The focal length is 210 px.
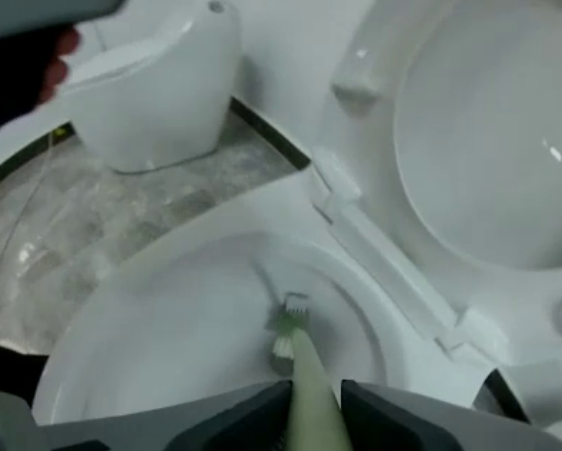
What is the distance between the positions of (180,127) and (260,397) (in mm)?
931

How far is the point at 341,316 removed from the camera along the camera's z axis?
0.997 feet

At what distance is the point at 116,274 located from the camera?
7.64 inches

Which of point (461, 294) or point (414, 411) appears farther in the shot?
point (461, 294)

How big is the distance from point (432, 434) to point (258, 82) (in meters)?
1.19

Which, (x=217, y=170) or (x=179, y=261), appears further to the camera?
(x=217, y=170)

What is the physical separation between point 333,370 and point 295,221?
25.0 centimetres

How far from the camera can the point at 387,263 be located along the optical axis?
0.654 ft

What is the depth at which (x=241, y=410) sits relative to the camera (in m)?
0.06

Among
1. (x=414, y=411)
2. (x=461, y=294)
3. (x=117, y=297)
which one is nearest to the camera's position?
(x=414, y=411)

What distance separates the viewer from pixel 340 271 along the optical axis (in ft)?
0.79

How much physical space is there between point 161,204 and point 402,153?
0.81 meters

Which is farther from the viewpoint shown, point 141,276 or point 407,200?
point 141,276

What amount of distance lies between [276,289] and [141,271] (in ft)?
0.61

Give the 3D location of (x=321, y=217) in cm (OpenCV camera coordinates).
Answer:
(5.0, -1.1, 26.7)

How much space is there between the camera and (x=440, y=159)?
18.4 centimetres

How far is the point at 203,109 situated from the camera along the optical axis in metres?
0.79

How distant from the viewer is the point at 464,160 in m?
0.17

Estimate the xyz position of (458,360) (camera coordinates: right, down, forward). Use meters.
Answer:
(0.191, 0.139, 0.153)

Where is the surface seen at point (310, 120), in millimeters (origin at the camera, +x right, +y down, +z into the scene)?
(101, -404, 808)

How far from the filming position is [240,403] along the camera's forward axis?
6.7 cm

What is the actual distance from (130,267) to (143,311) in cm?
4.7

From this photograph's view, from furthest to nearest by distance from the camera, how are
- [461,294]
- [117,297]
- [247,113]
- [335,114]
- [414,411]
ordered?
[247,113]
[335,114]
[117,297]
[461,294]
[414,411]
